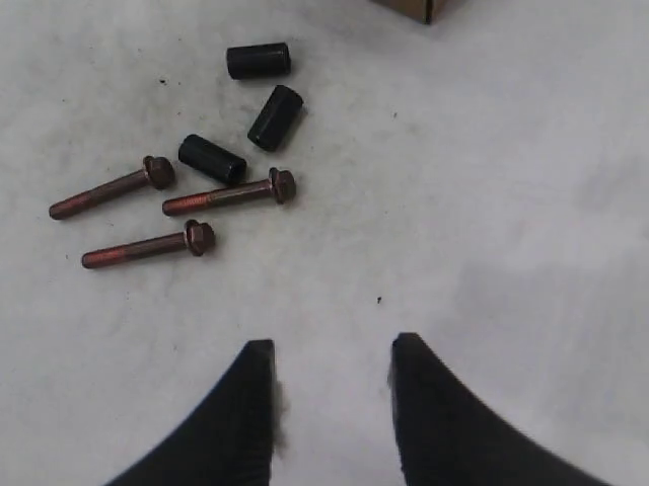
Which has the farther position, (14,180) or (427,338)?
(14,180)

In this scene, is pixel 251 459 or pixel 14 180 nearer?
pixel 251 459

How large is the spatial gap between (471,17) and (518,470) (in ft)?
0.915

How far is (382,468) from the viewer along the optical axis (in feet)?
0.775

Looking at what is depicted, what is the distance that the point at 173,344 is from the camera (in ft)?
0.867

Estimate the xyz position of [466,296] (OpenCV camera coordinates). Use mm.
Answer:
(70, 37, 251)

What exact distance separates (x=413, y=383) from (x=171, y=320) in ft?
0.667

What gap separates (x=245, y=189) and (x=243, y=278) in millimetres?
48

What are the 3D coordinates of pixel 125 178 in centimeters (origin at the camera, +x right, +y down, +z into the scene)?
(-11.4, -2.4, 28.2)

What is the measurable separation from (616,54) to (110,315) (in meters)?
0.312

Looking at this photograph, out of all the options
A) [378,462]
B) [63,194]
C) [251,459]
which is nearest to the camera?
[251,459]

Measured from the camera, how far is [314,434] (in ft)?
0.801

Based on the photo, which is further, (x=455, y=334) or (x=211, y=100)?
(x=211, y=100)

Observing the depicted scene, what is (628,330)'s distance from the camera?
0.236 meters

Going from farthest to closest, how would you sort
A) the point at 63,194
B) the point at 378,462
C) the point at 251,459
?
1. the point at 63,194
2. the point at 378,462
3. the point at 251,459

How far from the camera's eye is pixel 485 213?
0.260 metres

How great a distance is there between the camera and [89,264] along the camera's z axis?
10.83 inches

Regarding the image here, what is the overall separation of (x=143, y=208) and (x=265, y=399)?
223 millimetres

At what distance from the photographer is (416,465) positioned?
8.6 centimetres

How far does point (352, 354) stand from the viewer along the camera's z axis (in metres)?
0.251

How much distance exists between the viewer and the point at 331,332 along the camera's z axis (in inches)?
10.05

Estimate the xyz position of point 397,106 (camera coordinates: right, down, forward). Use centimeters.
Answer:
(3.9, -6.6, 28.3)

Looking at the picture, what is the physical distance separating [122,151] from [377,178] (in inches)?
6.03
